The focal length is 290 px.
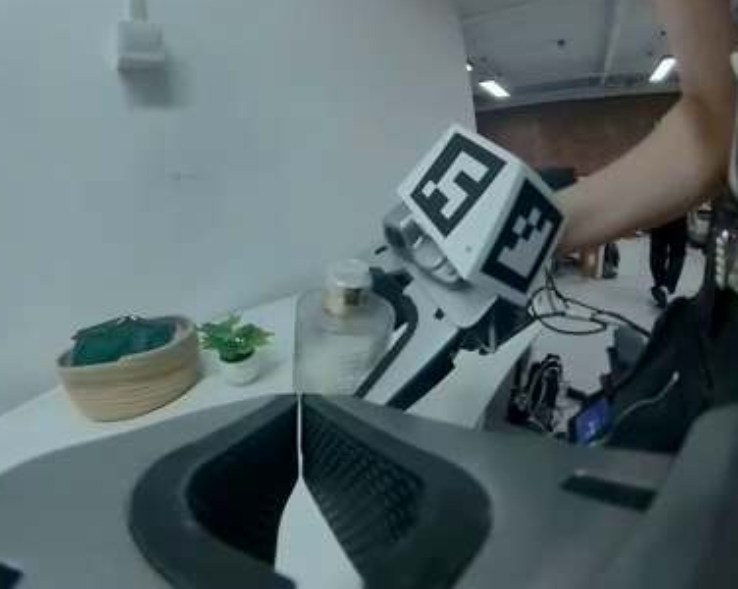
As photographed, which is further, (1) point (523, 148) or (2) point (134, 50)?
(1) point (523, 148)

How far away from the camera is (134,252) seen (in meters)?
0.43

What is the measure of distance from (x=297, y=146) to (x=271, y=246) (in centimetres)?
27.9

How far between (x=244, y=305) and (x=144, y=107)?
1.609ft

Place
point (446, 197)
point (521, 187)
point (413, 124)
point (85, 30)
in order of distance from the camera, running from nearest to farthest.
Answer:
point (521, 187) → point (446, 197) → point (85, 30) → point (413, 124)

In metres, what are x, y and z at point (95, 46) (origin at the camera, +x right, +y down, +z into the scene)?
(-0.472, -0.441, 0.264)

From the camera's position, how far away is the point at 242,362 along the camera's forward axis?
0.39 meters

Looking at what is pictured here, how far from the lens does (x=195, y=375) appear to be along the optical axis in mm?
400

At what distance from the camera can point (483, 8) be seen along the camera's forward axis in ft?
7.36

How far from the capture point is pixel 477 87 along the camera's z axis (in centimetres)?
427.3

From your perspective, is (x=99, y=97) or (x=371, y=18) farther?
(x=371, y=18)

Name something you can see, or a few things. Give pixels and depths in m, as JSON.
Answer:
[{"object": "container", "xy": [340, 330], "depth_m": 0.185}]

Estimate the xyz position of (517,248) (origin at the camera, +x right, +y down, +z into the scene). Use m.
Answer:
(0.080, -0.023, 0.158)

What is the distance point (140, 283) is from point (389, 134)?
977 mm

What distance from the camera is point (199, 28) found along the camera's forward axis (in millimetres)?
406

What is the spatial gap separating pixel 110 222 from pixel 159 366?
11.55 inches

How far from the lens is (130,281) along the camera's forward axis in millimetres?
441

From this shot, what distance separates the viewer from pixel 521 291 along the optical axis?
6.91 inches
